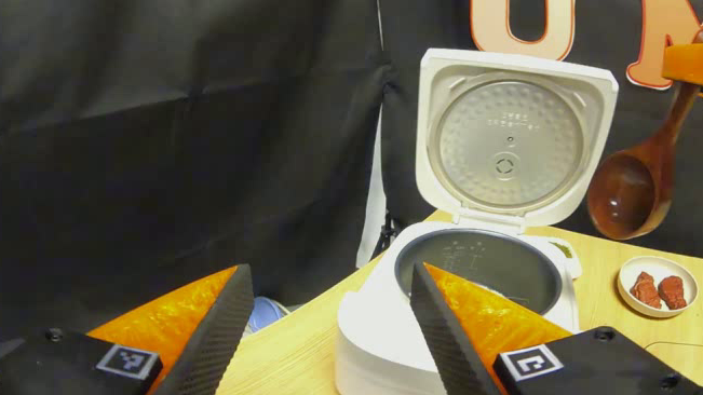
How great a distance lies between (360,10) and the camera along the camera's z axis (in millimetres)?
915

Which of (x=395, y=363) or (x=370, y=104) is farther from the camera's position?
(x=370, y=104)

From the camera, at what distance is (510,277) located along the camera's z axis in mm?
456

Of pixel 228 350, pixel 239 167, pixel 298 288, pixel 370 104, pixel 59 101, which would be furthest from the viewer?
pixel 298 288

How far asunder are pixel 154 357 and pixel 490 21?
95.4 cm

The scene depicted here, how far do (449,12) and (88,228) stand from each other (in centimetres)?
108.1

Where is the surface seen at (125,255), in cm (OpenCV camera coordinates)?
(-45.0, 15.8, 59.1)

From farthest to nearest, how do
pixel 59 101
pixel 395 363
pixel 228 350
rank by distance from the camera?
pixel 59 101 > pixel 395 363 > pixel 228 350

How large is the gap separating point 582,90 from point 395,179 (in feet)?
2.904

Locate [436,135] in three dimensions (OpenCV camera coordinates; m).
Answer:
(0.112, -0.089, 0.434)

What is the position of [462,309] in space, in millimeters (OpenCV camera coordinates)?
(40, 48, 116)

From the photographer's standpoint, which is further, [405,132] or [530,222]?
[405,132]

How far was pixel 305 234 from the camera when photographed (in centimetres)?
109.1

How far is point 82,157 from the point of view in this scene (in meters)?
0.444

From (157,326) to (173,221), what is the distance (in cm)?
64.7

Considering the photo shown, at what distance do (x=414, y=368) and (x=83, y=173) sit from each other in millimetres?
575

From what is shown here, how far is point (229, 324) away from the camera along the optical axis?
11.9 centimetres

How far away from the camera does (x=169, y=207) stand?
2.102 ft

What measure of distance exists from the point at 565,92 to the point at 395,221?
3.248 feet

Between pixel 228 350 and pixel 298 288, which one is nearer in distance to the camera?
pixel 228 350

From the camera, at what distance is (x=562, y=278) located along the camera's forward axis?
1.119 feet

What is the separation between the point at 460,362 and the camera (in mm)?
91

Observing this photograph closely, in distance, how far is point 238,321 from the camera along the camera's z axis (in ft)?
0.424
